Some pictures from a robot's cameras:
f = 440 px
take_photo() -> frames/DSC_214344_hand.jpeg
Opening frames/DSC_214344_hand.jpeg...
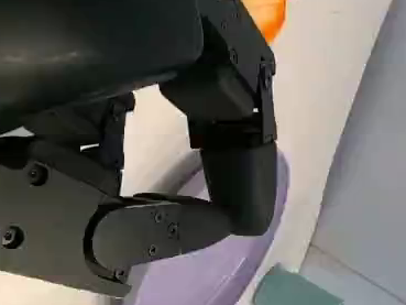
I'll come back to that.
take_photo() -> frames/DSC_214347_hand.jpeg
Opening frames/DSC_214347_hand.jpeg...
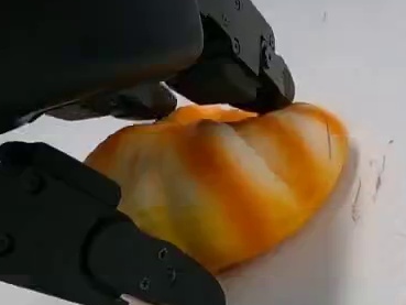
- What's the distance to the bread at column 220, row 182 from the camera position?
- about 12.6 cm
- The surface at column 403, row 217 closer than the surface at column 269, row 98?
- yes
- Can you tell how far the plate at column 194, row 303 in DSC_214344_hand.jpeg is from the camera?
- about 38.8 cm
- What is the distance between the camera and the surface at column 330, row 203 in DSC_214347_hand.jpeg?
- about 13.7 cm
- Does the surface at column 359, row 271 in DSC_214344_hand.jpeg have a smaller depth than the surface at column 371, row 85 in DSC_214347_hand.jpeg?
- no
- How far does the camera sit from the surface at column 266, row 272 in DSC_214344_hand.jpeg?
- about 54.3 cm
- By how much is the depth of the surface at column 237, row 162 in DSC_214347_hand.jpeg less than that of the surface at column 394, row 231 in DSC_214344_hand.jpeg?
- 42.1 cm
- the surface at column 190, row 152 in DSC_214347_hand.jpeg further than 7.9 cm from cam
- yes
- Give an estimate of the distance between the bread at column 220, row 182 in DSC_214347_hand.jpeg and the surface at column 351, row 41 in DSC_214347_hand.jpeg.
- about 12.5 cm
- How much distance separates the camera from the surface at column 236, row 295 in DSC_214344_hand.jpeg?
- about 41.1 cm
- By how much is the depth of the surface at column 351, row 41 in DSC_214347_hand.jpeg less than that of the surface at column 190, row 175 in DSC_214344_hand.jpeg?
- 9.7 cm
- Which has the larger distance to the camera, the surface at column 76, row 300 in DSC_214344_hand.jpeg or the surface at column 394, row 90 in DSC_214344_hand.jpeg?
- the surface at column 394, row 90 in DSC_214344_hand.jpeg
